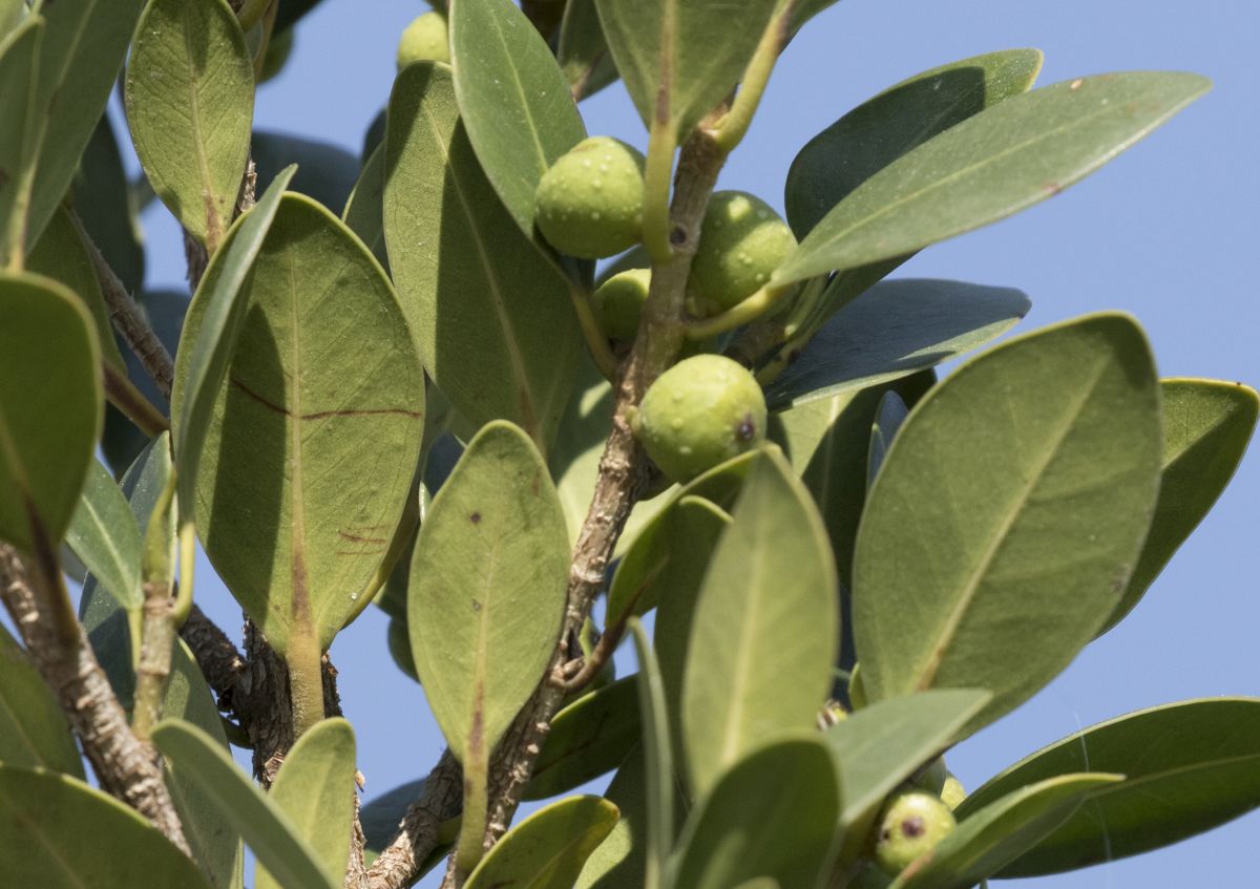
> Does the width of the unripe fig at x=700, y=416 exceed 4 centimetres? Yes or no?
no
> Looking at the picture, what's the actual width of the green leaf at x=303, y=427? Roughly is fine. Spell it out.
three centimetres
